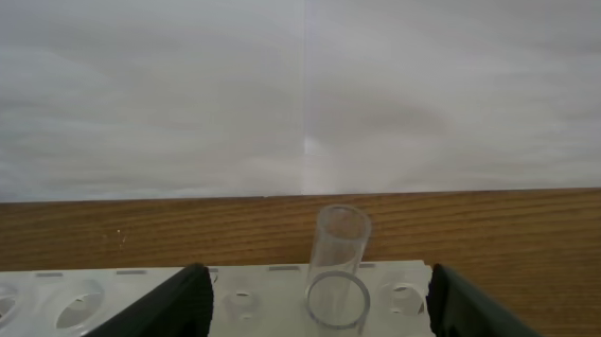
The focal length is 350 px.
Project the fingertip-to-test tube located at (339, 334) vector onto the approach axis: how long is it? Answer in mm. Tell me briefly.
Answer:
Something like 10 mm.
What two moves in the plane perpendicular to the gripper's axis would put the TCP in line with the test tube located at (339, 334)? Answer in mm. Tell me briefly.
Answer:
Slide 7 mm right and 35 mm down.
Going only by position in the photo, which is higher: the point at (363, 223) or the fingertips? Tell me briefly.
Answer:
In the photo, the point at (363, 223) appears higher than the fingertips.
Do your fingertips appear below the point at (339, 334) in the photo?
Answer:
No.
